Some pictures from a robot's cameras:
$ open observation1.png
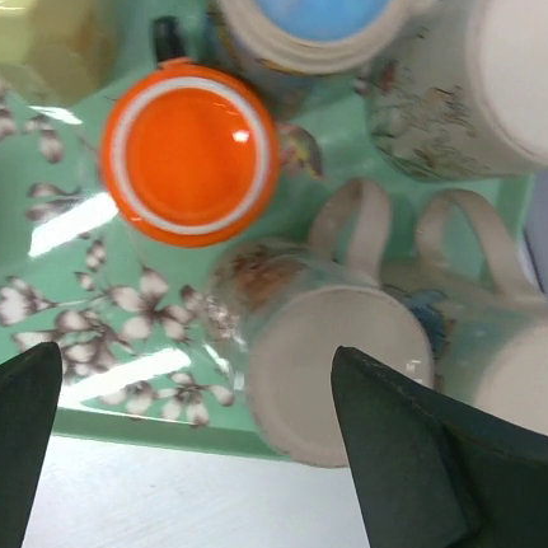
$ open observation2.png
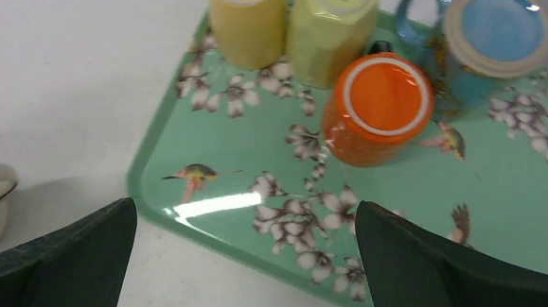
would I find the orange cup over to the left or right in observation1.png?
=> Left
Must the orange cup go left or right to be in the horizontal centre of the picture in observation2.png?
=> Left
